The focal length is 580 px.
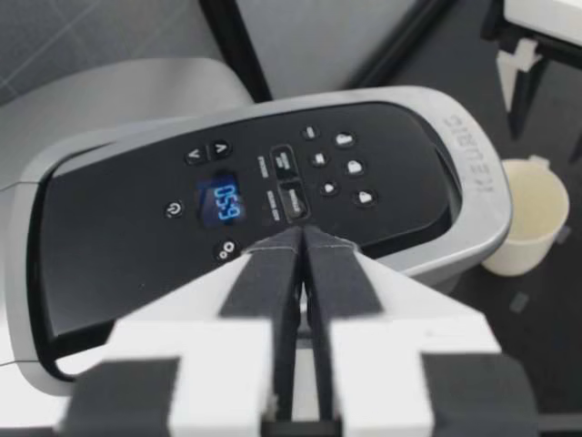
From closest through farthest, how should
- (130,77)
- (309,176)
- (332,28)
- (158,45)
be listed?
(309,176) → (130,77) → (158,45) → (332,28)

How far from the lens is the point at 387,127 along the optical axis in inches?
10.20

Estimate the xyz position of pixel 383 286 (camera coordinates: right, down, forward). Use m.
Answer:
(0.011, 0.010, 0.083)

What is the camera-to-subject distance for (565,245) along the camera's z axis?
0.520 metres

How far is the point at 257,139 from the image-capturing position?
0.848ft

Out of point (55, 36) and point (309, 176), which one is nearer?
point (309, 176)

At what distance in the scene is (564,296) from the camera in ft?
1.630

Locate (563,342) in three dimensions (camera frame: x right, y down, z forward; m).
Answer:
(0.210, 0.105, 0.478)

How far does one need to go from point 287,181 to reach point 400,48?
0.475 meters

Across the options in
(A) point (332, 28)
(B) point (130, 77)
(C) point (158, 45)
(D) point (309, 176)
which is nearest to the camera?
(D) point (309, 176)

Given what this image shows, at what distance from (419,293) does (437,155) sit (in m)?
0.183

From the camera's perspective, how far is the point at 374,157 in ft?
0.819

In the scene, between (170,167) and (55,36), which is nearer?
(170,167)

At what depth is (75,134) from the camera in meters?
0.288

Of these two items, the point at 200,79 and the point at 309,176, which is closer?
the point at 309,176

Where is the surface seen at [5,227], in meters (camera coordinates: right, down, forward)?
(-0.138, 0.005, 0.264)

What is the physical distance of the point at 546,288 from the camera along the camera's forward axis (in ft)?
1.654

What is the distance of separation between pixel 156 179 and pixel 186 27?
21.3 centimetres

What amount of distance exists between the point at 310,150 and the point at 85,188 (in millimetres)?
102

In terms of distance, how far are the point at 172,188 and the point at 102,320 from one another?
0.062 metres

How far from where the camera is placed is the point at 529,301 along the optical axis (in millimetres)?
502

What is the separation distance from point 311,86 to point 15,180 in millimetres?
359

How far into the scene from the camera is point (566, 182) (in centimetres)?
54.9
